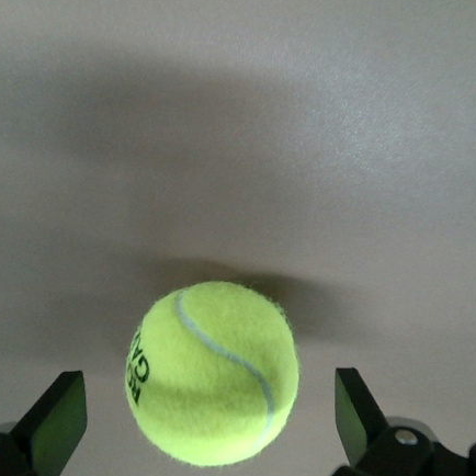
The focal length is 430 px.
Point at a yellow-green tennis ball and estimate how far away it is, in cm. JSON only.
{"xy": [212, 365], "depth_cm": 14.6}
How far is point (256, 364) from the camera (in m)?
0.148
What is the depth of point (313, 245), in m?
0.187
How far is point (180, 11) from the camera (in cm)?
16.4
